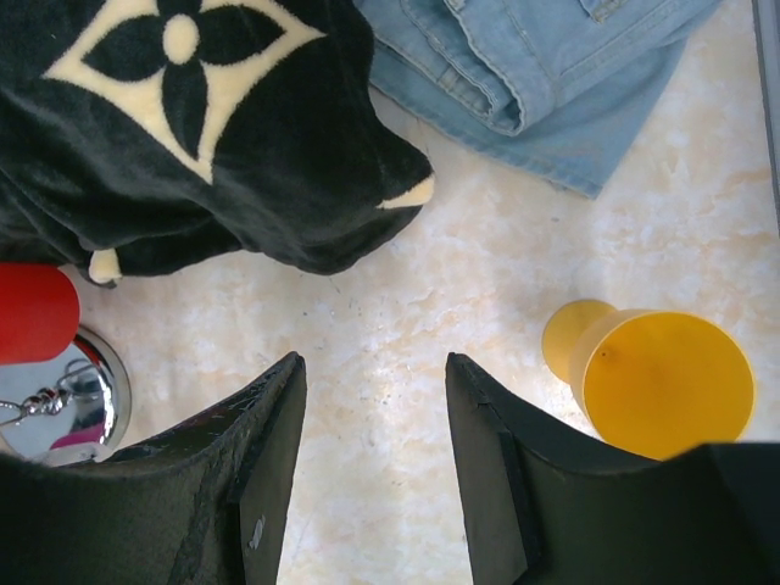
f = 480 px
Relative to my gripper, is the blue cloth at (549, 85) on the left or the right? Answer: Going by the photo, right.
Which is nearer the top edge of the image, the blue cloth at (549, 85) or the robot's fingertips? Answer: The blue cloth at (549, 85) is closer to the top edge than the robot's fingertips.
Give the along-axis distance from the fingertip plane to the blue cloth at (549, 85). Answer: 28.2 cm forward.
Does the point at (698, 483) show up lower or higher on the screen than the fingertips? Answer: In the picture, the point at (698, 483) appears lower than the fingertips.
